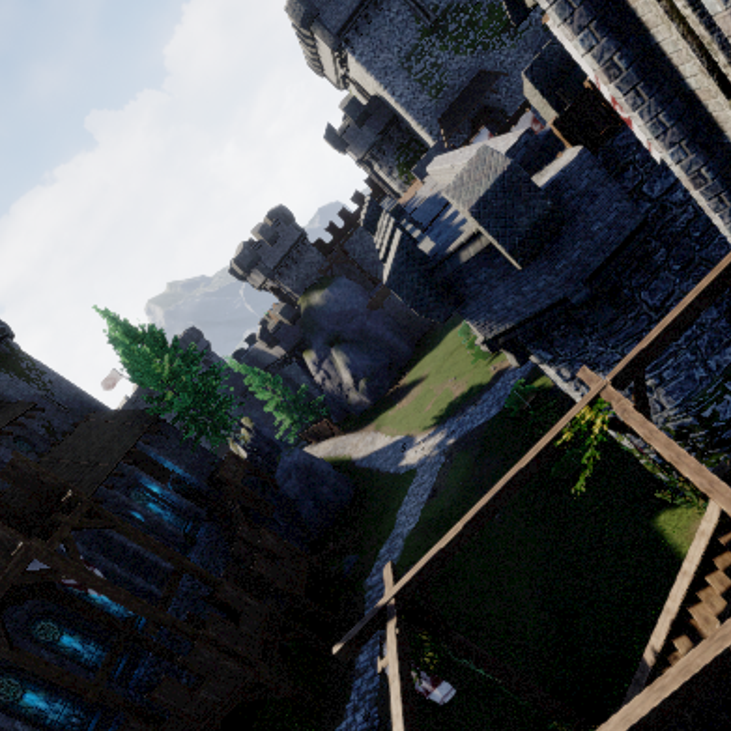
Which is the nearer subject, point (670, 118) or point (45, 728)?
point (670, 118)

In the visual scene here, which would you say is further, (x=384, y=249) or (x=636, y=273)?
(x=384, y=249)

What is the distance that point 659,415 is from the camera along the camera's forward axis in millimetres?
15618

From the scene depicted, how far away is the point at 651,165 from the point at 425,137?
34995 millimetres

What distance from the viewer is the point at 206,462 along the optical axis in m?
43.1

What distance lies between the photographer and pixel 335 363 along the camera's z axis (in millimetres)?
56857

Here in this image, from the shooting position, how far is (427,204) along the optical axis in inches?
1315

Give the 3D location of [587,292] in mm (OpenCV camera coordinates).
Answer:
(5112, -1614, 13288)

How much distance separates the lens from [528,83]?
16.8m

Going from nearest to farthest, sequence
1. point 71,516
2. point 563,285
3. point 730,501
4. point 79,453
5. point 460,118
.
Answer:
1. point 730,501
2. point 563,285
3. point 71,516
4. point 79,453
5. point 460,118

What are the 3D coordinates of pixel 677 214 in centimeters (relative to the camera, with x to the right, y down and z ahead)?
(753, -358, 1395)

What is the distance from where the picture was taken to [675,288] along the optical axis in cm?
1394

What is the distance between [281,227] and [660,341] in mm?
52063

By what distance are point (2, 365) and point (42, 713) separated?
26741 mm

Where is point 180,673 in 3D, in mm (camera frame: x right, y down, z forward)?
(-7893, 13509, 25874)

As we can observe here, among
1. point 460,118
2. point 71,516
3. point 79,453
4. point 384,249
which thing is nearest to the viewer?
point 384,249

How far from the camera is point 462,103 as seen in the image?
4431 centimetres

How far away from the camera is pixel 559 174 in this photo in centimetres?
1278

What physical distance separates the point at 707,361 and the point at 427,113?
116 ft

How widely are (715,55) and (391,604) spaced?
10.4m

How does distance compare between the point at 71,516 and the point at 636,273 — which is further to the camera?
the point at 71,516

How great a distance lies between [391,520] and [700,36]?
2951 centimetres

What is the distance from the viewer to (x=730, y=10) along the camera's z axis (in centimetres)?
520
